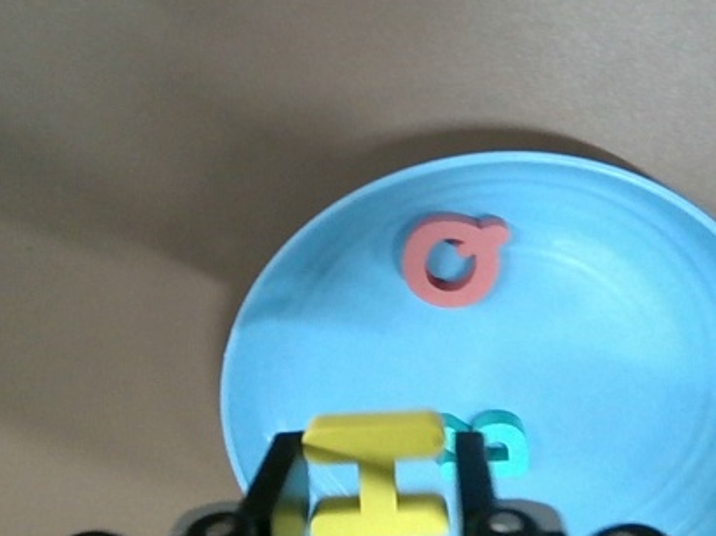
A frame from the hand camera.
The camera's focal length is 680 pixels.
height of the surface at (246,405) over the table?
~0.019m
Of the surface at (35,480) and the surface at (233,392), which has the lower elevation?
the surface at (35,480)
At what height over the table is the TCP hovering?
~0.088m
